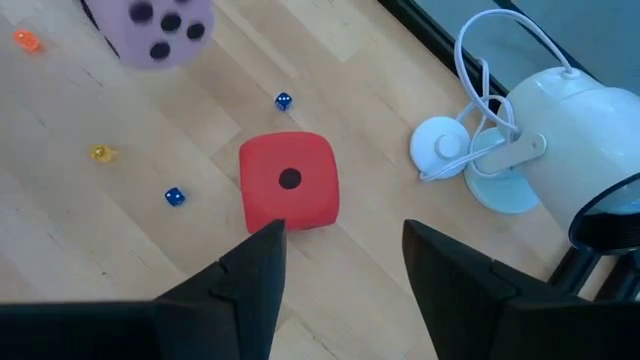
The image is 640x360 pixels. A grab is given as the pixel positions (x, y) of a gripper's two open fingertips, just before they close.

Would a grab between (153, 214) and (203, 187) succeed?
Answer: Yes

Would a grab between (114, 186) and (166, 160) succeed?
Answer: No

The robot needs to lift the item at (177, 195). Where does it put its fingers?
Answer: [[164, 215], [186, 182]]

